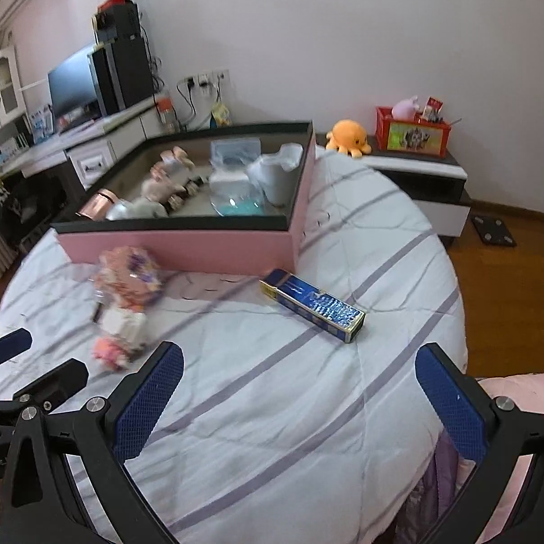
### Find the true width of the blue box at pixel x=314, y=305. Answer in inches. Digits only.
1

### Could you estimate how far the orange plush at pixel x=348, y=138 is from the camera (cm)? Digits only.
105

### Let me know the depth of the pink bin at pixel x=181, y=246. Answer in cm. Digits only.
22

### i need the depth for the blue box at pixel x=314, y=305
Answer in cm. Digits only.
19

